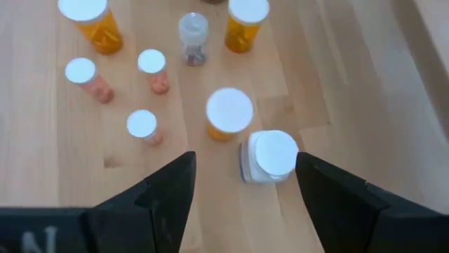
If the white cap located at (229, 105) were pushed toward the left edge of the photo, would it get horizontally farther from the small bottle located at (81, 74)? Answer: no
Would a leftward swipe starting at the white cap located at (229, 105), as seen by the camera, head toward the small bottle located at (81, 74)? Answer: yes
